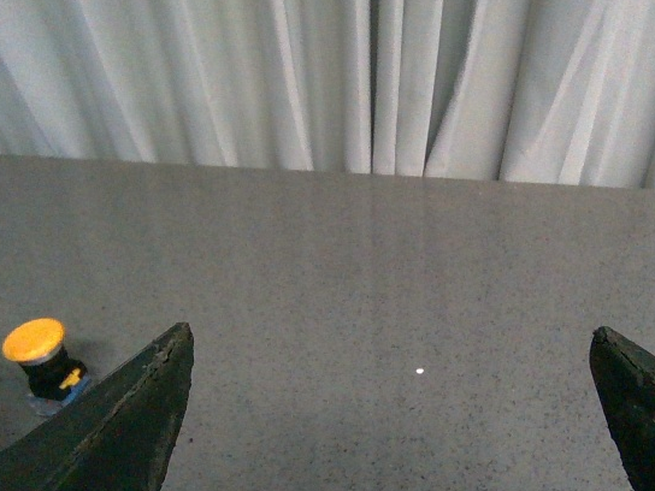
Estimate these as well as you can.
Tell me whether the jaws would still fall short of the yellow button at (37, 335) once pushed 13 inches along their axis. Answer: No
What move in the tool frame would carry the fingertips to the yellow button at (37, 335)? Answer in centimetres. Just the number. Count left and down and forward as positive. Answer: [+22.7, +15.8, +17.3]
